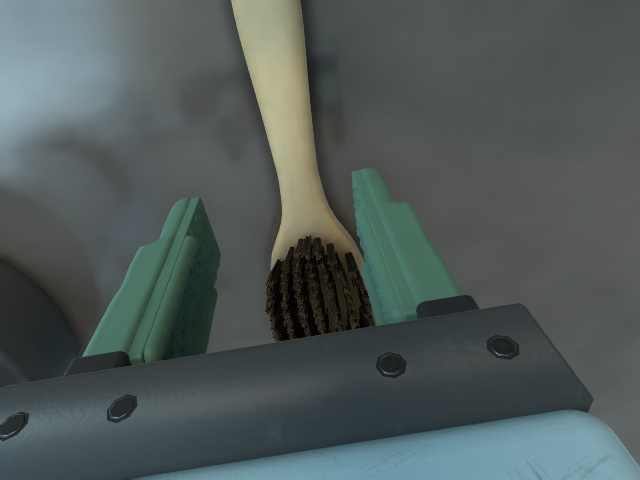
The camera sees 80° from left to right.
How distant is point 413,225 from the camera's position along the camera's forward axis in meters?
0.108

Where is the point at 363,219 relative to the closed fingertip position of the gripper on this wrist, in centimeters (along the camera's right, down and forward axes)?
(2.8, 0.4, -3.6)

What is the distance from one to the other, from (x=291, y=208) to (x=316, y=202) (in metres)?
0.013

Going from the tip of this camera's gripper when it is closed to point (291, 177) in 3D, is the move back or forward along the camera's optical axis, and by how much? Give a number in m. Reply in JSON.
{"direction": "forward", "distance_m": 0.027}

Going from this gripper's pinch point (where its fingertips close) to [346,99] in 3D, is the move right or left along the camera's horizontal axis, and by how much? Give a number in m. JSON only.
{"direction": "right", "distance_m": 0.027}

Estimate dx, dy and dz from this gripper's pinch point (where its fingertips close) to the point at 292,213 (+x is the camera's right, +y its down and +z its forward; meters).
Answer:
(0.001, -0.003, 0.040)

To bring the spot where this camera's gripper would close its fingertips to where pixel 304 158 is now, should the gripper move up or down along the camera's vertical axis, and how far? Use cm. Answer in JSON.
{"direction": "up", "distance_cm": 2.7}

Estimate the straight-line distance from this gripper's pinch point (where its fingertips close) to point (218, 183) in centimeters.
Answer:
6.1

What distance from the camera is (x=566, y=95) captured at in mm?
186

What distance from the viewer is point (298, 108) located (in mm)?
161

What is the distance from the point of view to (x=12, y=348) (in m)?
0.196

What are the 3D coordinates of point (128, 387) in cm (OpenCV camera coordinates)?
(-3.2, 2.5, 6.4)

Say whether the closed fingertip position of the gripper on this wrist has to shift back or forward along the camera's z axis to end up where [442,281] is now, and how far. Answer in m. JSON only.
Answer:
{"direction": "back", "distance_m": 0.064}

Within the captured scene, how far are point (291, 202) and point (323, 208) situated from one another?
0.016m

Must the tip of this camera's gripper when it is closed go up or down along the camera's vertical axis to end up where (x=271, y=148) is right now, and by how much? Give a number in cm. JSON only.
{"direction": "up", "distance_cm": 3.1}

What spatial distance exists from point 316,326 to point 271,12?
16.7 centimetres

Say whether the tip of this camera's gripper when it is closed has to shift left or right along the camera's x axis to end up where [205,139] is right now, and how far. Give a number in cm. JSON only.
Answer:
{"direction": "left", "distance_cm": 4.0}

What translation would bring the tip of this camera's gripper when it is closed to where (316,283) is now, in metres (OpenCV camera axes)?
(0.013, 0.032, 0.041)

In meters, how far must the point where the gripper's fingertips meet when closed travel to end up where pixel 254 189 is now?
0.054

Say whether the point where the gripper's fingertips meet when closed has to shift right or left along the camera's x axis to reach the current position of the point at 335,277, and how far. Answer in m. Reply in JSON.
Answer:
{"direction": "right", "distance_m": 0.023}
